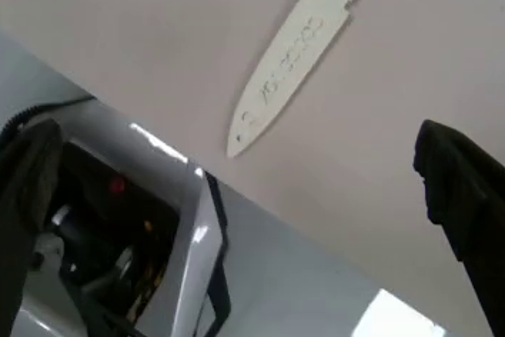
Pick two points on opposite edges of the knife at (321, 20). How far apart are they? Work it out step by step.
Real span ≈ 2.7 cm
Endpoints: (297, 4), (337, 31)
Apparent span = sqrt((337 - 297)^2 + (31 - 4)^2) = 48 px
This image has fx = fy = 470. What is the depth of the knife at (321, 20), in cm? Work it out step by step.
Depth = focal length * real span / apparent span = 470 * 2.7 / 48 = 26.4 cm
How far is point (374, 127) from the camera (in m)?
0.26
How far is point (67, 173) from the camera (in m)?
0.90
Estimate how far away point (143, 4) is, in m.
0.28
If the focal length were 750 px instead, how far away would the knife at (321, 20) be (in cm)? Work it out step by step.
Depth = focal length * real span / apparent span = 750 * 2.7 / 48 = 42.2 cm
